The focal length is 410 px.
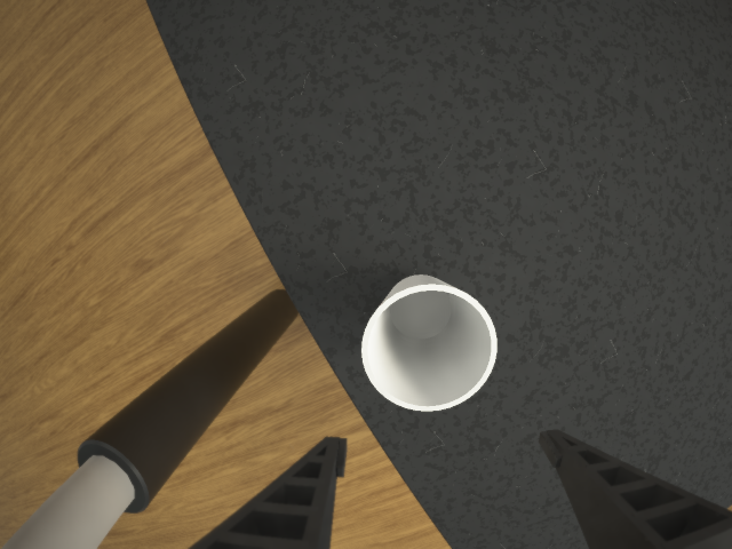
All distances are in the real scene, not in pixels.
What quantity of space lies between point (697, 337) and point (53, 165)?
4.785 ft

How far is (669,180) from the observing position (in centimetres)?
25.0

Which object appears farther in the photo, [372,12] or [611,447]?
[611,447]

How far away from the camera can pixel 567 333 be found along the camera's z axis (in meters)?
0.28

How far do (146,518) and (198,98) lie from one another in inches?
59.72

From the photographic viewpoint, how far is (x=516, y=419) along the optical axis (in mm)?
292

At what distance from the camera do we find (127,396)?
1.07 m

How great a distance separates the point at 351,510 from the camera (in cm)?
108.1

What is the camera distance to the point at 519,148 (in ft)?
0.84

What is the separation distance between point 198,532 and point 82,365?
0.69 m

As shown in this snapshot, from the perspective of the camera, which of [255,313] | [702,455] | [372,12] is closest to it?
[372,12]

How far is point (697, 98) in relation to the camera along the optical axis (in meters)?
0.23

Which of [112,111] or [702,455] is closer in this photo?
[702,455]

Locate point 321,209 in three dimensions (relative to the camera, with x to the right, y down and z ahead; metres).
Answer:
(-0.030, -0.043, 0.274)

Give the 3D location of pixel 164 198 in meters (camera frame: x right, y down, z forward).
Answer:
(-0.516, -0.193, 0.953)

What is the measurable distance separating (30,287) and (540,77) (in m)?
1.47

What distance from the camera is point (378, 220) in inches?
10.73
